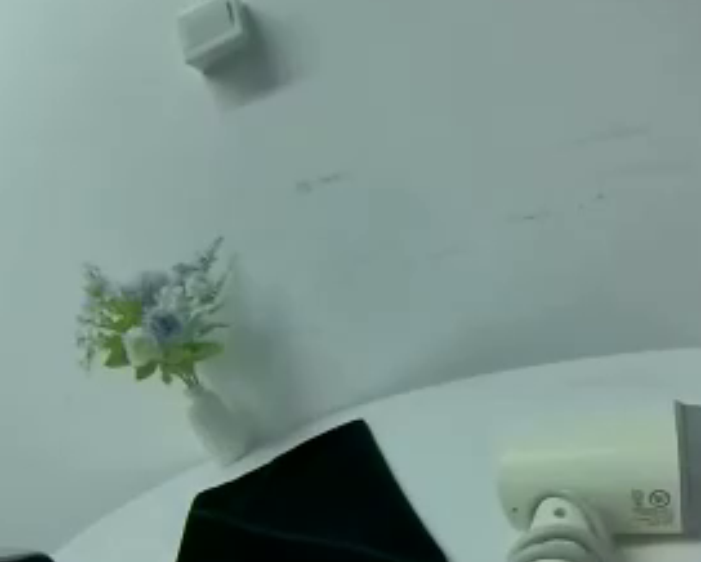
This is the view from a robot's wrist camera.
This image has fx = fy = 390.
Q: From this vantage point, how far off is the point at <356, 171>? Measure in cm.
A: 58.3cm or so.
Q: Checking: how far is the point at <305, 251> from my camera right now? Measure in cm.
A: It's 60.3cm away.
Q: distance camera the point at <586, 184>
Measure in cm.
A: 51.9cm, roughly.
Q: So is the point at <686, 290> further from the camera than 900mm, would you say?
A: nope
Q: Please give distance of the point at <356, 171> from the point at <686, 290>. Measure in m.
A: Roughly 0.551m in a straight line.
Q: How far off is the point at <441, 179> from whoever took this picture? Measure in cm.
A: 56.1cm.
